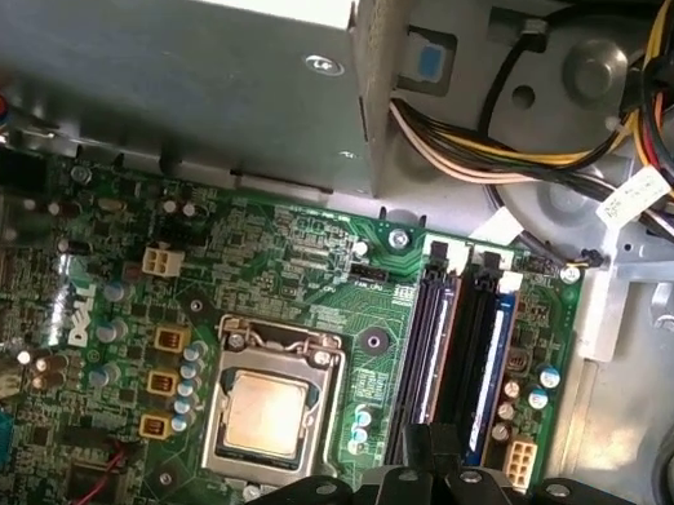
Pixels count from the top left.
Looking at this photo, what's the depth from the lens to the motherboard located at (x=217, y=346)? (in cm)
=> It's roughly 21.0cm from the lens.
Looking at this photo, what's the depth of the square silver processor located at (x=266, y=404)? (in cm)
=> It's roughly 20.8cm from the lens.
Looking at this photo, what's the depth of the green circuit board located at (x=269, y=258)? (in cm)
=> It's roughly 21.0cm from the lens.
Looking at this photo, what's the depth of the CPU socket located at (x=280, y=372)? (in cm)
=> It's roughly 20.8cm from the lens.
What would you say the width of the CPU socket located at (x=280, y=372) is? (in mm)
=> Close to 50mm.
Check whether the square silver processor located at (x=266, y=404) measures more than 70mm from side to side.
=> nope
